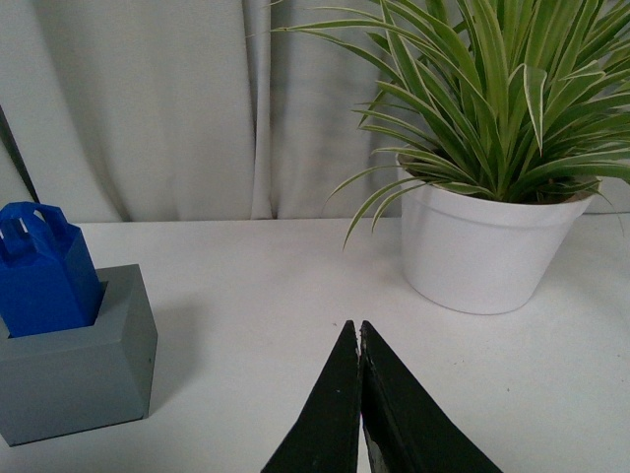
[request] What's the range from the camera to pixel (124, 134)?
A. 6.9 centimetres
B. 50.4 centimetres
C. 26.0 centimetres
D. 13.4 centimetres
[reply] B
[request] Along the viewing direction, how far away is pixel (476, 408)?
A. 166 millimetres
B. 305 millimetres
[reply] B
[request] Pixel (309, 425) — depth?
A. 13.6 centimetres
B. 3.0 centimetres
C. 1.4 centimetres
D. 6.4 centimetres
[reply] D
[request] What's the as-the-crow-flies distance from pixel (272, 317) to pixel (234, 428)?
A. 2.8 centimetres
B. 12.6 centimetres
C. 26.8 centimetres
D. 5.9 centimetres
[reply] B
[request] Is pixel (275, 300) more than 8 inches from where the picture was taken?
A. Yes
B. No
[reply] A
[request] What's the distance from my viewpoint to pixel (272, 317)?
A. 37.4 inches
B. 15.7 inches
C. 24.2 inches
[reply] B
